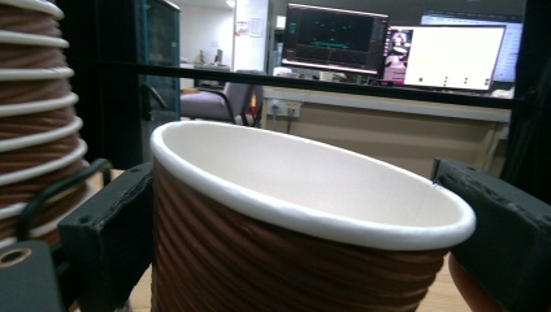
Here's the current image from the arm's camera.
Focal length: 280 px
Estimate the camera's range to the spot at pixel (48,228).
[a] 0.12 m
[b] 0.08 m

a

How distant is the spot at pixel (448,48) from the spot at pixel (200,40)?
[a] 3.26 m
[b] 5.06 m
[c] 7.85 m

a

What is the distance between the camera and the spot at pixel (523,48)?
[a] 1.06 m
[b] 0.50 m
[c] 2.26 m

a

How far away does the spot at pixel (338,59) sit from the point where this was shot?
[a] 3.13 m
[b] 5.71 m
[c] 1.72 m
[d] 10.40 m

c

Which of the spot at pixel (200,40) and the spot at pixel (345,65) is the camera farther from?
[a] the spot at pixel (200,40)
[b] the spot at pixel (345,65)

a

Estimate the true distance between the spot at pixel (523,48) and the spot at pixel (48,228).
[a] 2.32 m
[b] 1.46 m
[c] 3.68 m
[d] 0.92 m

b

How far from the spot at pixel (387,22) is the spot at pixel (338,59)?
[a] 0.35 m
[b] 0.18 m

a

